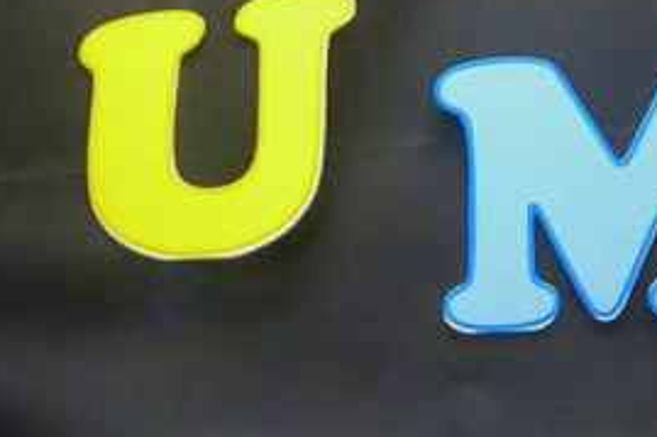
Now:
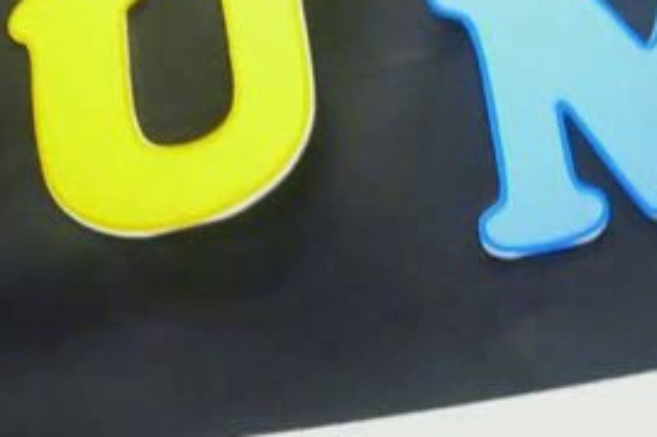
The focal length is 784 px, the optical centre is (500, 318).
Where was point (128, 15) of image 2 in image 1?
[180, 62]
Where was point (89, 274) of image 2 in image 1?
[112, 278]
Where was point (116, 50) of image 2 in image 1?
[165, 91]
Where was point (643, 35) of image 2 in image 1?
[619, 153]
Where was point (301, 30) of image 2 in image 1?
[321, 104]
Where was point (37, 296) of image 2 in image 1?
[66, 287]
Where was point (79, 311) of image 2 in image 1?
[98, 308]
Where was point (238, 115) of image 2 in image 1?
[256, 171]
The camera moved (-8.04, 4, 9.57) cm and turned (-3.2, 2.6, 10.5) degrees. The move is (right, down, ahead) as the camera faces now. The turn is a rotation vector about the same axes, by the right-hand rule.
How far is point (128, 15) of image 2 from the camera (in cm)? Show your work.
In image 1: (180, 62)
Lens distortion: too large to triangulate
Estimated depth ~ 61.4 cm
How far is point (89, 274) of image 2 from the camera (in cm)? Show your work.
In image 1: (112, 278)
Lens distortion: too large to triangulate
Estimated depth ~ 65.1 cm
